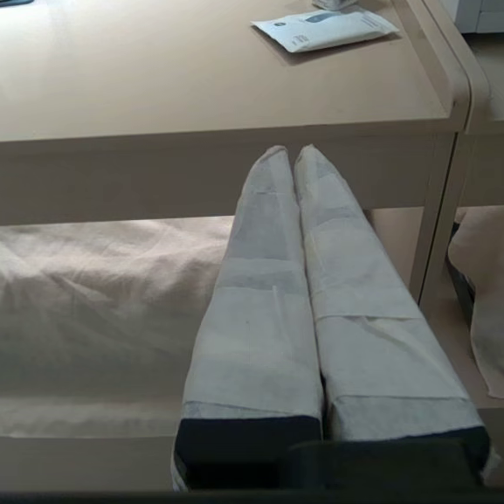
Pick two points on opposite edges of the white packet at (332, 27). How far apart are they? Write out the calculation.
True size ≈ 11.9 cm
Endpoints: (272, 37), (385, 19)
Size in the image = √((385 - 272)² + (37 - 19)²) = 114 px
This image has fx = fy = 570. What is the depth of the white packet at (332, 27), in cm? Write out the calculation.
Depth = focal length × true size / size in the image = 570 × 11.9 / 114 = 59.5 cm
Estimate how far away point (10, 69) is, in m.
0.564
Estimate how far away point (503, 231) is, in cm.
77.3
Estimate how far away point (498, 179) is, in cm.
50.3
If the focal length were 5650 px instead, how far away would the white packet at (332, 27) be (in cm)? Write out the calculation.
Depth = focal length × true size / size in the image = 5650 × 11.9 / 114 = 589.8 cm
